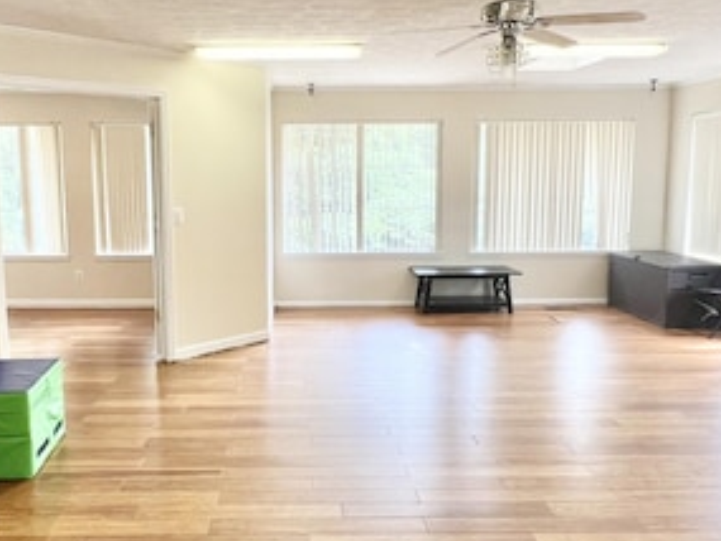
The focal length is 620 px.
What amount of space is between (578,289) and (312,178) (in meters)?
3.41

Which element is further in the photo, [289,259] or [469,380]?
[289,259]

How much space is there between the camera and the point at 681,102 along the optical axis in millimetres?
7309

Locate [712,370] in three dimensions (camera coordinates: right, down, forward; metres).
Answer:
(2.66, 0.76, 5.20)

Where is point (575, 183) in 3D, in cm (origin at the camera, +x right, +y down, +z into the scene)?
(242, -104, 758)

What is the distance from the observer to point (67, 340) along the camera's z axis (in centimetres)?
565

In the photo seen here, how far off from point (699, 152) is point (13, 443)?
708cm

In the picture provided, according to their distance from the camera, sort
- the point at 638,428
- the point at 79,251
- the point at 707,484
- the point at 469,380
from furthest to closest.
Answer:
1. the point at 79,251
2. the point at 469,380
3. the point at 638,428
4. the point at 707,484

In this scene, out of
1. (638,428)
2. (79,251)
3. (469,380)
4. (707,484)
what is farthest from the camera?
(79,251)

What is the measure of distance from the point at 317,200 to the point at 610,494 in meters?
4.82

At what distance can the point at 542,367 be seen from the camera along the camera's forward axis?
5.14 meters

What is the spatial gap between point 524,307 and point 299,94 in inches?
141

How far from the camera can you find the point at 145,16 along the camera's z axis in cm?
360

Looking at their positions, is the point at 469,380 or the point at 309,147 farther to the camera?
the point at 309,147

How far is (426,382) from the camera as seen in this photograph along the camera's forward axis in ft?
15.4

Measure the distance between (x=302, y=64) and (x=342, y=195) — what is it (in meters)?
2.14

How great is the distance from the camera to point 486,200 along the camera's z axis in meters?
7.50

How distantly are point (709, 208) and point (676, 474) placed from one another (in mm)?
4490

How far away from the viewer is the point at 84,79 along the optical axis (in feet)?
13.9

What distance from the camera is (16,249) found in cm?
670

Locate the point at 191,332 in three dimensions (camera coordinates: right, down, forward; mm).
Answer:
(-1474, 511, 5151)

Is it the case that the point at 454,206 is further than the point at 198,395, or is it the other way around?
the point at 454,206

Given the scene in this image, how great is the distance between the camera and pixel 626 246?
7723mm
